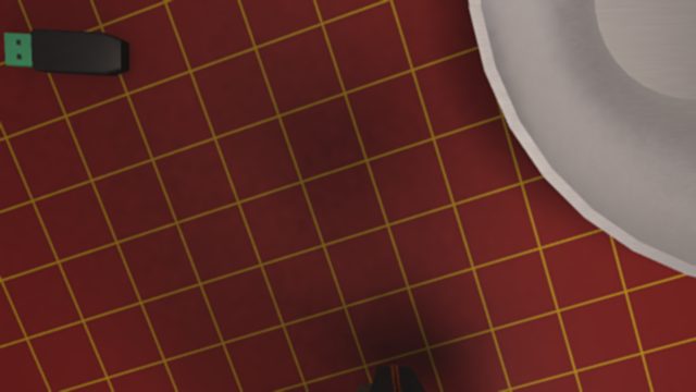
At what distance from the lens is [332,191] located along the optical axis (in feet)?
0.613

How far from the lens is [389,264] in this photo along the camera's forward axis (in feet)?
0.623

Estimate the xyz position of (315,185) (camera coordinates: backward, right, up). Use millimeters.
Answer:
(-187, -13, 4)

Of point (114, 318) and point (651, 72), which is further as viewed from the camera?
point (114, 318)

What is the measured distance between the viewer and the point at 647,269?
18.5 centimetres

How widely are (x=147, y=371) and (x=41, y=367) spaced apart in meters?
0.047

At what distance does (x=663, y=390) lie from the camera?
19.2 centimetres

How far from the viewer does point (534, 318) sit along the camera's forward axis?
19.0 centimetres

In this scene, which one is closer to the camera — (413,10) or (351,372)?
(413,10)

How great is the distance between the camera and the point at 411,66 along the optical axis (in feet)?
0.585

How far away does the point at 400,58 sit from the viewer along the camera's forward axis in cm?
17.8

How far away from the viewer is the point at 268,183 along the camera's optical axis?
188 mm

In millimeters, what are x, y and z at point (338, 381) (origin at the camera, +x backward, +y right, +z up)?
(-198, -4, -79)

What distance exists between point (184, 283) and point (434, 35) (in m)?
0.141

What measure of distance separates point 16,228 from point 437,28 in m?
0.189

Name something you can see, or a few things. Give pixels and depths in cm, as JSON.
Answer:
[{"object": "plug", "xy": [67, 52], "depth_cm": 17.5}]

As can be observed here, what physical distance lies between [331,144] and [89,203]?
0.103 metres
